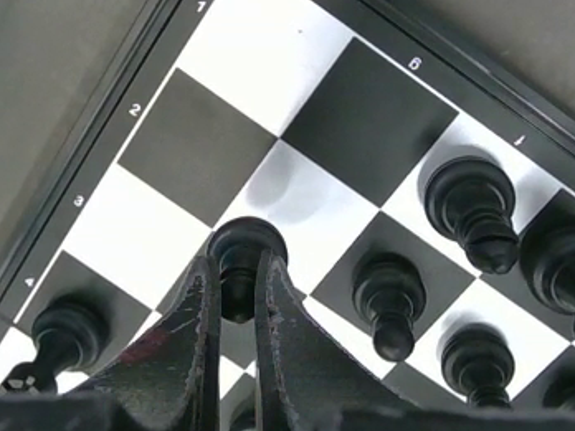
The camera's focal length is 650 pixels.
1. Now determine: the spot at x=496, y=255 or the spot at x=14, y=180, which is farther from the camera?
Ranking the spot at x=496, y=255 and the spot at x=14, y=180 by depth, the farther comes out as the spot at x=14, y=180.
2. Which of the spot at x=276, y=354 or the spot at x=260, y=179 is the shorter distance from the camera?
Of the spot at x=276, y=354 and the spot at x=260, y=179, the lower depth value goes to the spot at x=276, y=354.
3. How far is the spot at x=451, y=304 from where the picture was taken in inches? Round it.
The camera is separated from the spot at x=451, y=304 by 8 inches.
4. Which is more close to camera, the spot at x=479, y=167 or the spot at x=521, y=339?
Comparing how far the spot at x=479, y=167 and the spot at x=521, y=339 are from the camera, the nearer is the spot at x=479, y=167.
